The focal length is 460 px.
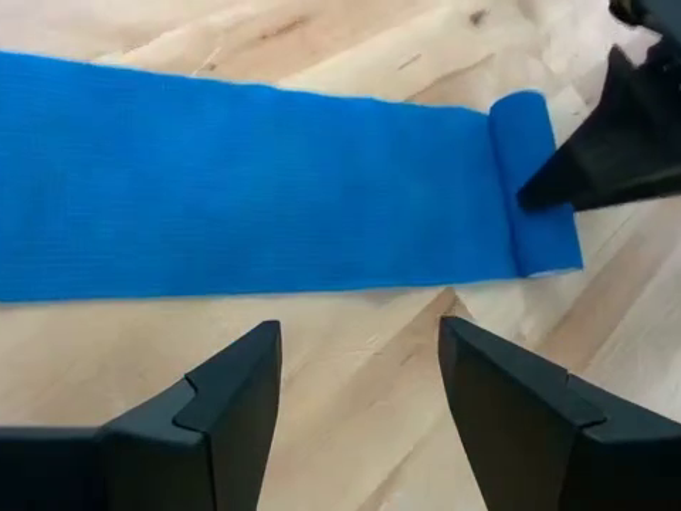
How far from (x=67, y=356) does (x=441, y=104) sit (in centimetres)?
22.8

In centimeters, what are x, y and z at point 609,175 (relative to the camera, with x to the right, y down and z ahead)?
(12.4, -3.7, 21.5)

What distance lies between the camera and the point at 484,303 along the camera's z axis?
0.24 meters

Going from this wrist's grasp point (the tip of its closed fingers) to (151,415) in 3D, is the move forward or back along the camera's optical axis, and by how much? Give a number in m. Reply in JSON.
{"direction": "back", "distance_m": 0.049}

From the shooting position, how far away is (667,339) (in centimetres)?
29.4

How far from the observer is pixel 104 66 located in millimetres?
195

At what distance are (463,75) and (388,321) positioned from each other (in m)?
0.16

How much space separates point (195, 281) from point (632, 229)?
28.1cm

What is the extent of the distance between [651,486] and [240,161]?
19.1cm

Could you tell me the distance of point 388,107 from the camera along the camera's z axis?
9.91 inches

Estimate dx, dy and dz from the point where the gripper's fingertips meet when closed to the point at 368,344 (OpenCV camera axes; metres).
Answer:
(0.007, 0.021, 0.102)

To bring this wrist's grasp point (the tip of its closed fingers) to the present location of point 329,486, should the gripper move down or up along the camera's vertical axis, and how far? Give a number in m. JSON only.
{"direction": "down", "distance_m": 0.076}

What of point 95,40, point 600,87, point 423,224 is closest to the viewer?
point 95,40

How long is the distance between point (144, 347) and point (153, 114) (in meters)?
0.10

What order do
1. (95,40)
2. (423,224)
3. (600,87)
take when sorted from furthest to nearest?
(600,87) → (423,224) → (95,40)

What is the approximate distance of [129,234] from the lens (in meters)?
0.18

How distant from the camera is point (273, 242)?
20.6cm

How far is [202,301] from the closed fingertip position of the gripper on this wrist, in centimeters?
10.0

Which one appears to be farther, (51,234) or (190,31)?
(190,31)

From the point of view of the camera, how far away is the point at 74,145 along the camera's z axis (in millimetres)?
182

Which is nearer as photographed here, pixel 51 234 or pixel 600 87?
pixel 51 234

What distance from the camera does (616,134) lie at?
214 millimetres

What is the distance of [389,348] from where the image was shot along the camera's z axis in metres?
0.22

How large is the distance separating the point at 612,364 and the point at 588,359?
0.063ft

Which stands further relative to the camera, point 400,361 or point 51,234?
point 400,361

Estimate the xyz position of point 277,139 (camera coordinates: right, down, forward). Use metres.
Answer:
(-0.030, -0.055, 0.220)

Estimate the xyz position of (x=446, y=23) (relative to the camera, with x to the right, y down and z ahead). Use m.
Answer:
(0.066, -0.144, 0.288)
